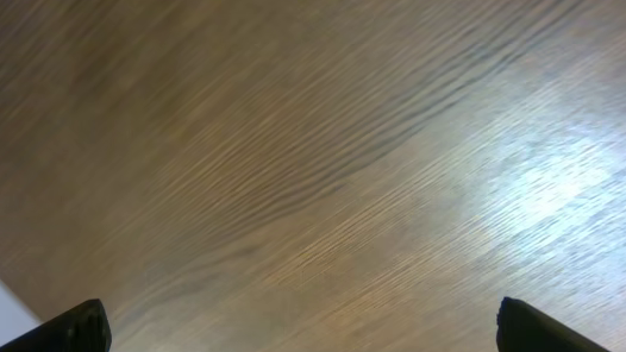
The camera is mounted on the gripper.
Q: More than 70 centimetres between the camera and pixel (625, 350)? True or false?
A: False.
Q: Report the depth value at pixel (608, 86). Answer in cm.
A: 23.8 centimetres.
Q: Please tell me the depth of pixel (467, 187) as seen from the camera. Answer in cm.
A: 25.6 centimetres.
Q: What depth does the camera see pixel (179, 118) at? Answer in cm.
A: 24.0 centimetres.
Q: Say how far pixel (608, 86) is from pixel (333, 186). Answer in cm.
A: 17.4 centimetres.
